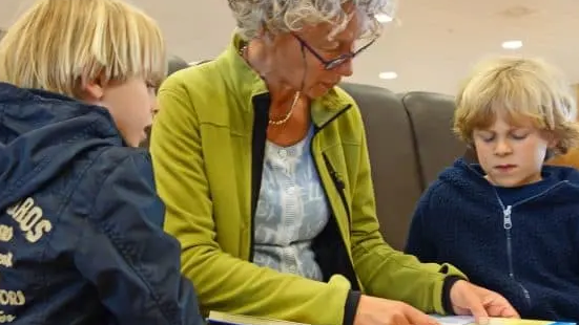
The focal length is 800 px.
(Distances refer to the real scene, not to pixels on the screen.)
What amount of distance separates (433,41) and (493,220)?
5000 mm

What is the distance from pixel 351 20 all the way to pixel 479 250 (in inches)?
20.3

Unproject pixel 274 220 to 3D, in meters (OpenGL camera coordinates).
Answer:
(-0.02, -0.10, -1.31)

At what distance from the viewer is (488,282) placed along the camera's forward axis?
59.2 inches

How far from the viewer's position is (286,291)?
111 centimetres

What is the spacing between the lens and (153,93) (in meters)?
1.14

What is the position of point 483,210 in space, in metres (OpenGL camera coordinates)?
(0.37, -0.09, -1.56)

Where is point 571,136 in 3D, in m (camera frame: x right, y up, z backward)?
(0.55, 0.05, -1.61)

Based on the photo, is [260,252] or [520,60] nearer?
[260,252]

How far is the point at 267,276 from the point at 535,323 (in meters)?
0.40

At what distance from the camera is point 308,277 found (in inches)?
52.9

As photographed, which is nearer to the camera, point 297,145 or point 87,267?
point 87,267

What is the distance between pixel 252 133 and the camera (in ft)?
4.31

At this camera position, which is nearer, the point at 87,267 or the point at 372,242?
the point at 87,267

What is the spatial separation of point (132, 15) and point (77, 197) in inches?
12.1

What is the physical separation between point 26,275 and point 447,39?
226 inches

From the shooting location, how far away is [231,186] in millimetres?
1250

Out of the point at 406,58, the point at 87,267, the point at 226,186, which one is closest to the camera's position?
the point at 87,267

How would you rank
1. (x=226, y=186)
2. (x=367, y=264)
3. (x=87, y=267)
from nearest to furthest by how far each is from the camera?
(x=87, y=267) < (x=226, y=186) < (x=367, y=264)

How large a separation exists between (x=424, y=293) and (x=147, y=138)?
1.92 feet

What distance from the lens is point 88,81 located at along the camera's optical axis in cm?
103

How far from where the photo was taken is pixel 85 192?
2.94ft

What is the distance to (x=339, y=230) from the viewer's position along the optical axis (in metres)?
1.38
